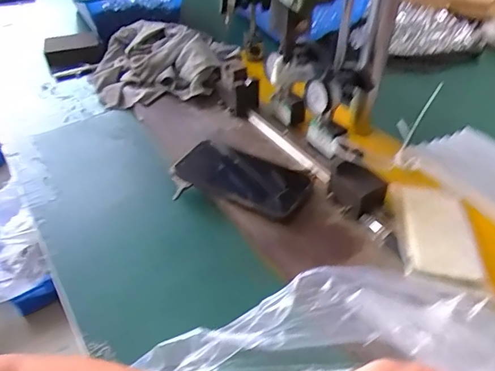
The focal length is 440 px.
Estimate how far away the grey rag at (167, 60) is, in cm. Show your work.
Opposite edges: (92, 73), (239, 51)
Physical size ~ 24.2 cm
Size in pixels = sqrt((239 - 92)**2 + (73 - 51)**2) = 149 px
Distance = focal length * physical size / size in pixels = 440 * 24.2 / 149 = 71.5 cm
